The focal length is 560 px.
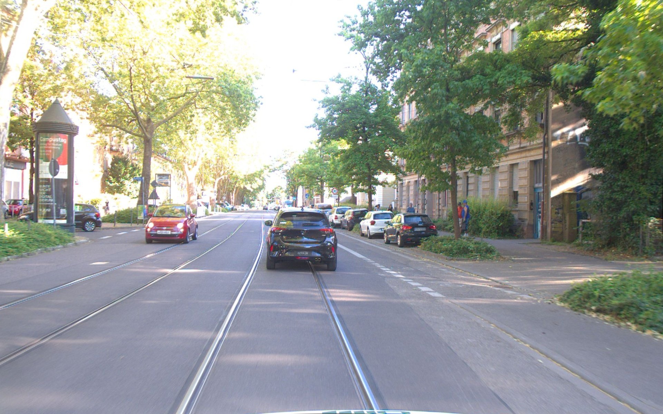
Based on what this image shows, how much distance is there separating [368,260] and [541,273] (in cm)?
485

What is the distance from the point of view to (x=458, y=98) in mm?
19166

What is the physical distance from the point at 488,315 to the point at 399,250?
45.8 ft

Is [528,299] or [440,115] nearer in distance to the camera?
[528,299]

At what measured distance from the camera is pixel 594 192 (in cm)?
2016

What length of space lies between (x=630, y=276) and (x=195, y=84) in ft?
115

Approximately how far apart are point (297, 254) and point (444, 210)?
91.2 feet

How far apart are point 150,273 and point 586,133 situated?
16.2 m

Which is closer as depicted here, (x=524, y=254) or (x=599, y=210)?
(x=524, y=254)

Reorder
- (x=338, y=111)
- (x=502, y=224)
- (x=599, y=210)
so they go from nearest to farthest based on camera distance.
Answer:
(x=599, y=210)
(x=502, y=224)
(x=338, y=111)

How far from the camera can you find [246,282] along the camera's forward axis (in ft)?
36.5

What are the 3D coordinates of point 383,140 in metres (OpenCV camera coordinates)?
(2.80, -3.63, 33.69)

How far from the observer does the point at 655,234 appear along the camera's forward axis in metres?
18.4

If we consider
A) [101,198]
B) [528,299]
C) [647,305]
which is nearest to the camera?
[647,305]

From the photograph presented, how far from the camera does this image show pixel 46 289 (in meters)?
9.85

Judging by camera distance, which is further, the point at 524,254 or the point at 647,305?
the point at 524,254

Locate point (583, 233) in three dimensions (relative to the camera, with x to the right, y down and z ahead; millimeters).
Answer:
(9861, 1138, 22303)

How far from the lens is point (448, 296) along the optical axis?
1003 cm

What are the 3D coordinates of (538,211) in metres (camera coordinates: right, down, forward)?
(9.44, 0.36, 26.08)

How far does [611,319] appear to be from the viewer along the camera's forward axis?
26.9ft

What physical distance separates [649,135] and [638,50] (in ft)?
36.0

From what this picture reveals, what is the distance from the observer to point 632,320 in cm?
797

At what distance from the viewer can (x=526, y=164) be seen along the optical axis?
26687 mm
